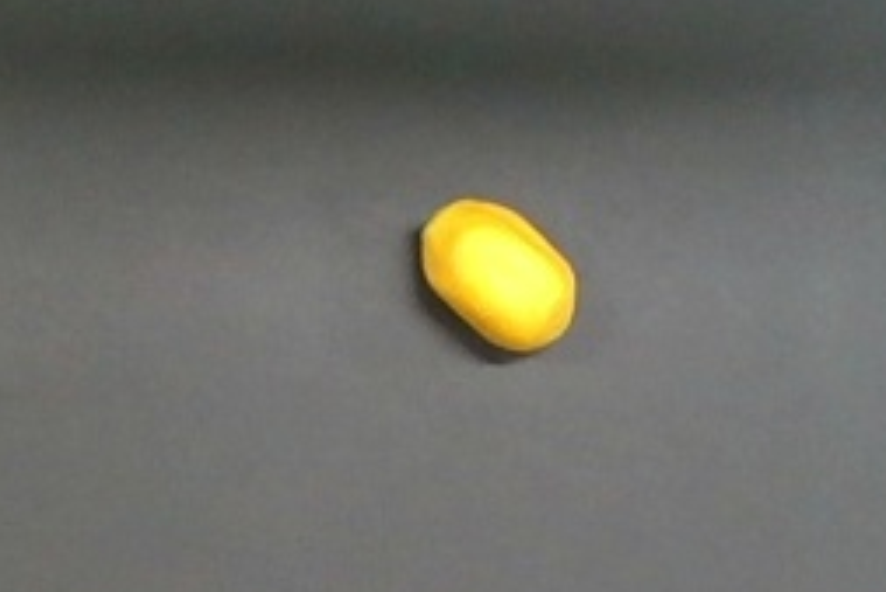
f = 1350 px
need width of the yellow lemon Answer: It measures about 0.05 metres.
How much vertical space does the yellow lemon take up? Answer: It's 0.05 metres tall.
